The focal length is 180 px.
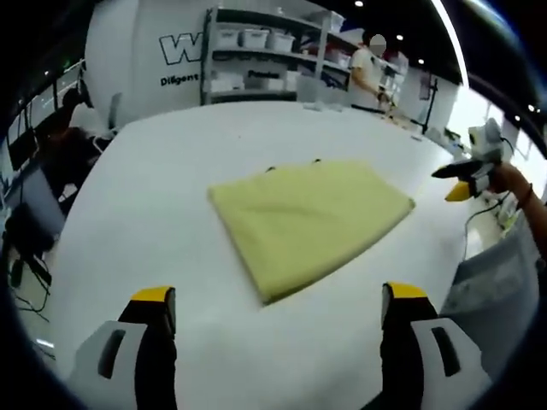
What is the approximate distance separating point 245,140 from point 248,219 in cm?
30.0

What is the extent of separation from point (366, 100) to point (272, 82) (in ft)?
4.107

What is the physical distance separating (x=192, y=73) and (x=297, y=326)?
274.8 cm

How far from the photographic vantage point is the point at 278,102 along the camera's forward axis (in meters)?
1.029

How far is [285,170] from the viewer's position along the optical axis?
0.356 metres

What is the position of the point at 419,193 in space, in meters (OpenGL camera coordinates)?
(0.375, 0.029, -0.372)

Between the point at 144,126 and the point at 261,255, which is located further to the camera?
the point at 144,126

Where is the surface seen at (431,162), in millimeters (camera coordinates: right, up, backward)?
(742, 202, -623)

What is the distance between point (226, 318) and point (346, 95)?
1.845 metres

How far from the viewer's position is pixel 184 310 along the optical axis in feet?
0.476

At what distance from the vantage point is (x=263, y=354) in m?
0.124

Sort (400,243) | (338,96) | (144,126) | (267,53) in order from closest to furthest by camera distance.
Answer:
(400,243) → (144,126) → (338,96) → (267,53)

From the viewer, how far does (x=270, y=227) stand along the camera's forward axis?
0.791 feet

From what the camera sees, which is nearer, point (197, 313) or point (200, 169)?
point (197, 313)

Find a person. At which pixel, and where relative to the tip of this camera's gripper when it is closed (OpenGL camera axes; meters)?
(367, 68), offset (0.893, 1.385, -1.117)

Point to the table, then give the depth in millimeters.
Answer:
(154, 196), 267 millimeters

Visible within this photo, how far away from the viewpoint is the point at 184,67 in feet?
5.424

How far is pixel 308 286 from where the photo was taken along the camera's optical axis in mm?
184

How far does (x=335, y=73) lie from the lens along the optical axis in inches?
97.77
